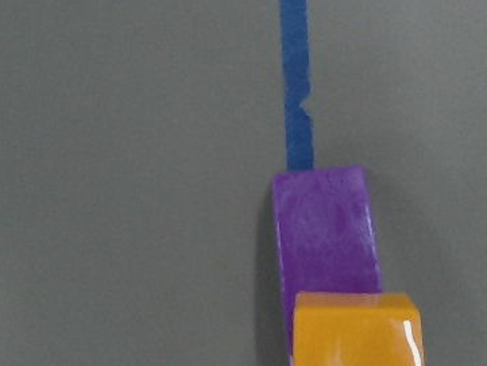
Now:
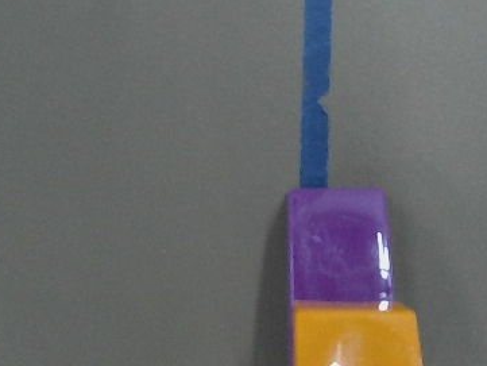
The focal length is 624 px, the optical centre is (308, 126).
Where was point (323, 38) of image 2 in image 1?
[300, 42]
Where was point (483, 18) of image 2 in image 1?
[458, 9]
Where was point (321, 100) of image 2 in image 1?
[303, 104]
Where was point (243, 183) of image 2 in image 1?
[233, 190]
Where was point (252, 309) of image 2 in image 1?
[252, 310]
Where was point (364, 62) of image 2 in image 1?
[343, 63]
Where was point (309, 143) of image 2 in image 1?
[294, 147]
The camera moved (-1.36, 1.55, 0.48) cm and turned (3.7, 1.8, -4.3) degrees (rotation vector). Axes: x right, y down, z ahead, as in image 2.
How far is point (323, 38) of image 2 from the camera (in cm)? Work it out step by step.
Same point in image 1: (300, 42)
Lens distortion: small
With the camera's turn undone = (300, 42) rotated by (-3.7, -1.8, 4.3) degrees = (285, 82)
Disparity in y = 82 - 38 = 44 px
Pixels from centre = 82 - 126 = -44 px
Depth = (focal length * move down - pixels from centre * move ahead) / disparity = (624 * 1.55 - (-44) * 0.48) / 44 = (967.2 - (-21.12)) / 44 = 988.32 / 44 = 22.5 cm
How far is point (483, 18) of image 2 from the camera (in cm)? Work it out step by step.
Same point in image 1: (458, 9)
Lens distortion: small
With the camera's turn undone = (458, 9) rotated by (-3.7, -1.8, 4.3) degrees = (443, 62)
Disparity in y = 62 - 18 = 44 px
Pixels from centre = 62 - 126 = -64 px
Depth = (focal length * move down - pixels from centre * move ahead) / disparity = (624 * 1.55 - (-64) * 0.48) / 44 = (967.2 - (-30.72)) / 44 = 997.92 / 44 = 22.7 cm
